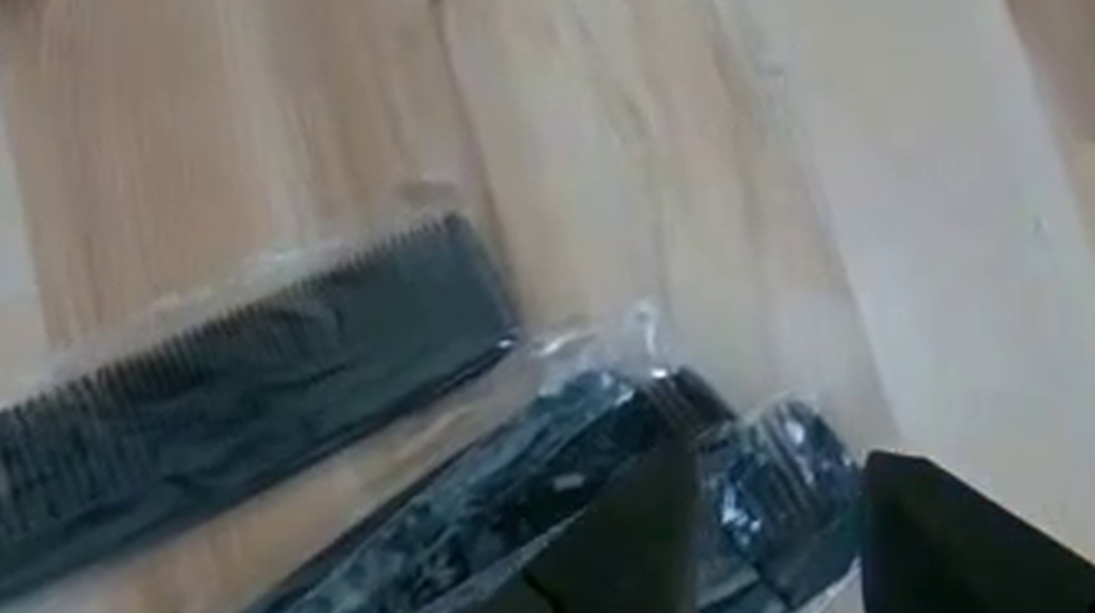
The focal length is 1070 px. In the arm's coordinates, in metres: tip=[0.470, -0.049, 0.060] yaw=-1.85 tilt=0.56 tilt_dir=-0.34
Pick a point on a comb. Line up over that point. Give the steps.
Comb: at (106, 463)
Spot straight below the gripper: (733, 497)
Offset right in the picture ~ -0.102 m
Offset up in the picture ~ 0.005 m
Picture right, in the arm's axes = (cos(yaw), sin(yaw)) = (cos(-1.85), sin(-1.85)) = (-0.276, -0.961)
Picture up, in the arm's axes = (-sin(yaw), cos(yaw)) = (0.961, -0.276)
Move = offset right * picture right + offset up * picture up = -0.102 * (-0.276, -0.961) + 0.005 * (0.961, -0.276) = (0.033, 0.097) m
Goal = tip + move = (0.470, -0.049) + (0.033, 0.097) = (0.503, 0.048) m
Length of the move = sqrt(0.033**2 + 0.097**2) = 0.102 m
Lined up already (within 0.02 m)? 0.102 >= 0.02, so no
